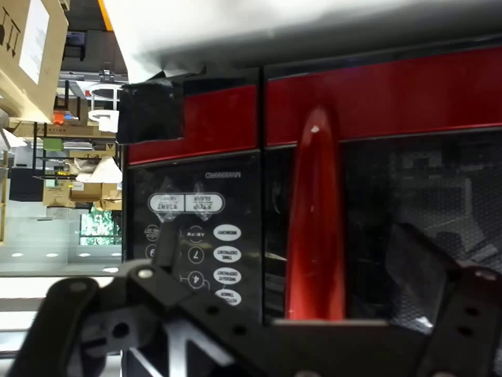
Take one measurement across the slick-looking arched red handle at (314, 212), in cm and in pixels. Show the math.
Physical size: about 2.3 cm
Endpoints: (290, 212), (341, 212)
Apparent size = 341 - 290 = 51 px
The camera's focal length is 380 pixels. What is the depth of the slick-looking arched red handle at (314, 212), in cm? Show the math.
Distance from the camera = focal length * physical size / apparent size = 380 * 2.3 / 51 = 17.1 cm
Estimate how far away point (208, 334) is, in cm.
8.4
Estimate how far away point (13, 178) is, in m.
2.998
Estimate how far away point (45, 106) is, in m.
1.112
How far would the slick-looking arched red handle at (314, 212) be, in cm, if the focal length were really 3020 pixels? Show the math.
Distance from the camera = focal length * physical size / apparent size = 3020 * 2.3 / 51 = 136.2 cm
